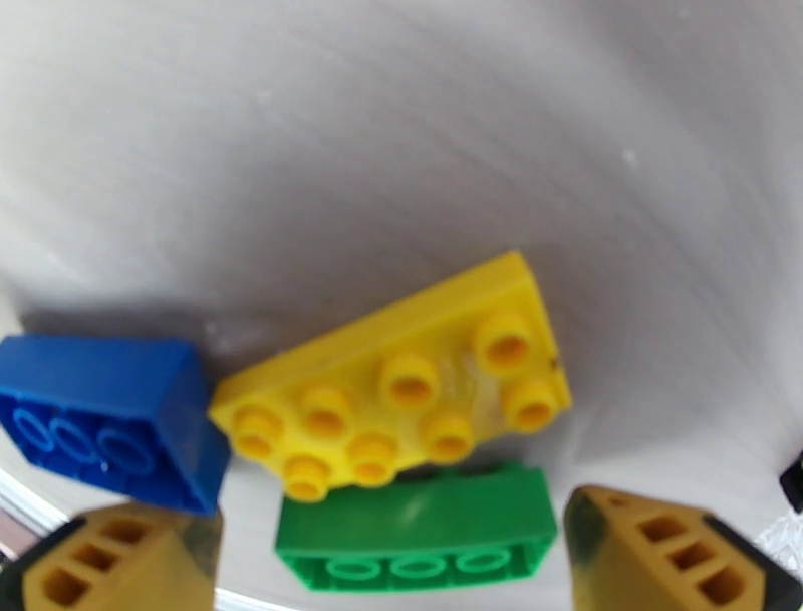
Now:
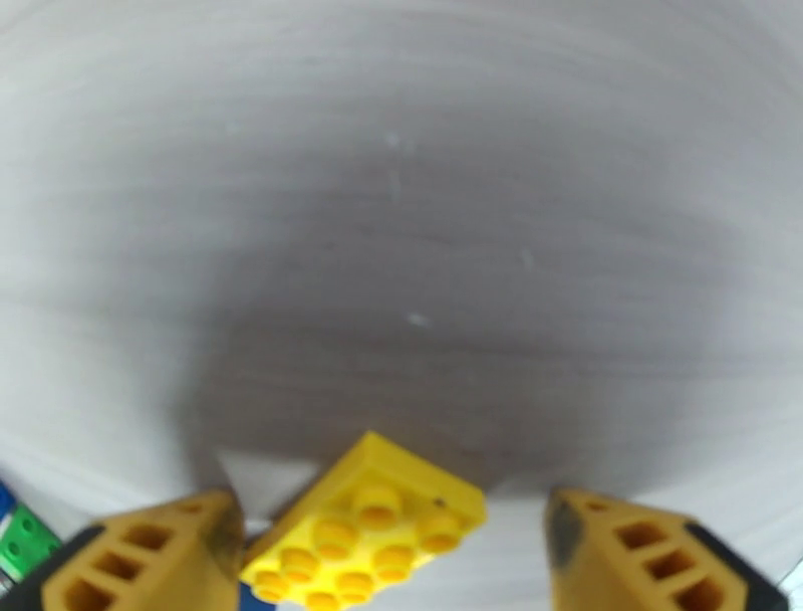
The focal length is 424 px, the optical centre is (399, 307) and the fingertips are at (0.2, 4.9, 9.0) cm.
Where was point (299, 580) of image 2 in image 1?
[304, 434]
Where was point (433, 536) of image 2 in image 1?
[526, 404]
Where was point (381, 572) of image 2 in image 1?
[428, 441]
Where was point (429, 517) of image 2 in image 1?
[532, 378]
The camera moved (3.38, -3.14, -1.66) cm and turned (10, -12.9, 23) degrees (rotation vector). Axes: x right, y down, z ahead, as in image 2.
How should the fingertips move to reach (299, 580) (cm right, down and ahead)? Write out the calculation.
Match in image 1: (304, 434)
Lens distortion: too large to triangulate
Depth ≈ 8.2 cm
Right of the camera ≈ -2.4 cm
Down from the camera ≈ 6.5 cm
From the fingertips = (right, down, depth) - fingertips = (-2.4, 6.5, 8.2) - (0.2, 4.9, 9.0) = (-2.6, 1.6, -0.8) cm
Is that point where the fingertips would close? maybe
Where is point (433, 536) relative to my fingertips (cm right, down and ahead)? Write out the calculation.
Match in image 1: (526, 404)
Lens distortion: small
Without the rotation = (526, 404) rotated by (-10, 12.9, -23) degrees = (697, 411)
Shift in x = 697 - 433 = 264 px
Pixels from centre = 697 - 399 = 298 px
Depth = (focal length × move right - pixels from centre × move ahead) / shift = (424 × 3.38 - 298 × (-1.66)) / 264 = (1433.12 - (-494.68)) / 264 = 1927.8 / 264 = 7.3 cm
Right of the camera ≈ 0.7 cm
Down from the camera ≈ 4.4 cm
From the fingertips = (right, down, depth) - fingertips = (0.7, 4.4, 7.3) - (0.2, 4.9, 9.0) = (0.5, -0.5, -1.7) cm
Is that point where the fingertips would close? maybe
